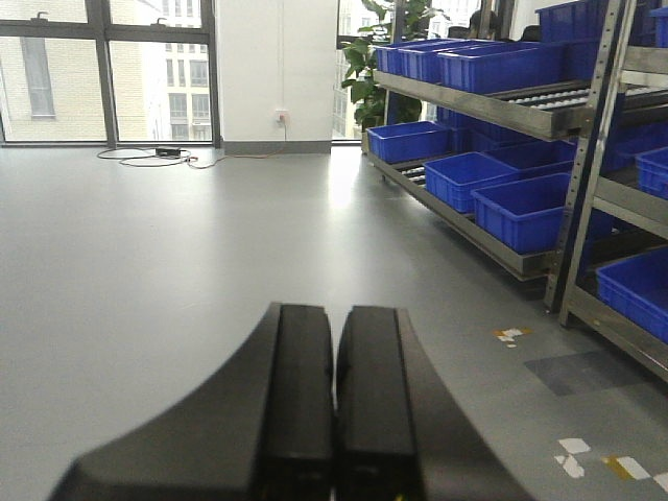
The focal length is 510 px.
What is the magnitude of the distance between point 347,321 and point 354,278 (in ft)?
6.631

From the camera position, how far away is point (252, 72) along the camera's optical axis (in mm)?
3834

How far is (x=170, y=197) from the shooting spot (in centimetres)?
298.5

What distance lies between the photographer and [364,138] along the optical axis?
357.5cm

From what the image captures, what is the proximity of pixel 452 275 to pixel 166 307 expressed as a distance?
115.6cm

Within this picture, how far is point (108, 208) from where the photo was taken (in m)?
2.810

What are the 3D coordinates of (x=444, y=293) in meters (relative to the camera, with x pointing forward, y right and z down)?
(2.027, 0.482, 0.263)

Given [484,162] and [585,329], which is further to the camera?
[484,162]

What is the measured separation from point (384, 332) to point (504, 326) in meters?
1.858

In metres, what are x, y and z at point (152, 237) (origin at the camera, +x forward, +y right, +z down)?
(2.459, -0.799, 0.051)

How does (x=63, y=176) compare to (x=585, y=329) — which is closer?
(x=585, y=329)

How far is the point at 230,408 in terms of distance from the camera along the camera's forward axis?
7.9cm

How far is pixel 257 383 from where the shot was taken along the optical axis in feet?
0.286

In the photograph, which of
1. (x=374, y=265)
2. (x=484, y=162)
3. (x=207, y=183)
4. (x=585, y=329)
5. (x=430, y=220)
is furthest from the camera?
(x=207, y=183)

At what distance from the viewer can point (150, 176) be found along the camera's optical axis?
132.10 inches

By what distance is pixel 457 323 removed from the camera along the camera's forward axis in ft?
6.005

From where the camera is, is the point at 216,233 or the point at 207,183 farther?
the point at 207,183

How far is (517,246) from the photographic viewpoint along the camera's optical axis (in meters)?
1.891

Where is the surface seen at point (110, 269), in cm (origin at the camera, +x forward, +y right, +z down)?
(214.2, -87.1, 17.8)

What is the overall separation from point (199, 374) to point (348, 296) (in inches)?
26.03

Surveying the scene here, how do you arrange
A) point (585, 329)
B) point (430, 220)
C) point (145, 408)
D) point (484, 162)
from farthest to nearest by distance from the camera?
point (430, 220)
point (484, 162)
point (585, 329)
point (145, 408)

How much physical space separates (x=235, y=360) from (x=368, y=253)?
89.56 inches
